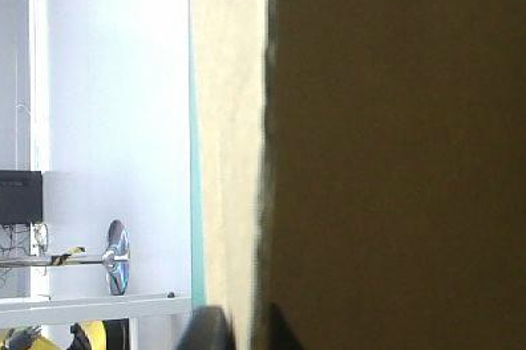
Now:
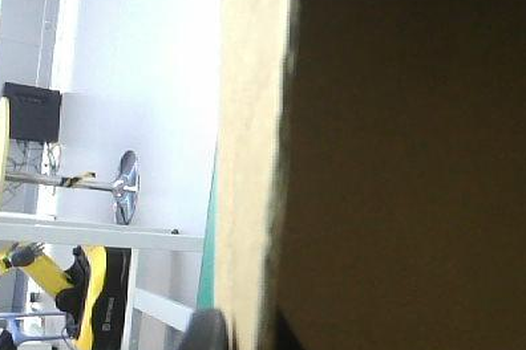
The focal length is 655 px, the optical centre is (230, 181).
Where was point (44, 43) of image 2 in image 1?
[19, 126]
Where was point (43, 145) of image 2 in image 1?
[29, 226]
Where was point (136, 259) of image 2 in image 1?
[135, 328]
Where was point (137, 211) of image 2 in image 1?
[131, 279]
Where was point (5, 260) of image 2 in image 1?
[3, 348]
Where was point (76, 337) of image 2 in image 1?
out of view
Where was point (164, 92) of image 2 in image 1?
[142, 158]
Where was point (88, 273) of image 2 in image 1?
out of view
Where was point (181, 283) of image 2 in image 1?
hidden
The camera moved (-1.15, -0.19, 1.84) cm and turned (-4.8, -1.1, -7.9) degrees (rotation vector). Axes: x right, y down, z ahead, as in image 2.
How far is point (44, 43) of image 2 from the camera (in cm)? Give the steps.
Same point in image 1: (19, 126)
Lens distortion: small
Without the rotation = (19, 126) rotated by (4.8, 1.1, 7.9) degrees = (44, 43)
Parallax in x = 44 − 44 = 0 px, too small to triangulate
Depth ≈ 526.0 cm
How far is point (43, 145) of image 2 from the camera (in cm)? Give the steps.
Same point in image 1: (29, 226)
Lens distortion: small
Without the rotation = (29, 226) rotated by (4.8, 1.1, 7.9) degrees = (42, 144)
Parallax in x = 42 − 43 = -1 px, too small to triangulate
Depth ≈ 531.7 cm
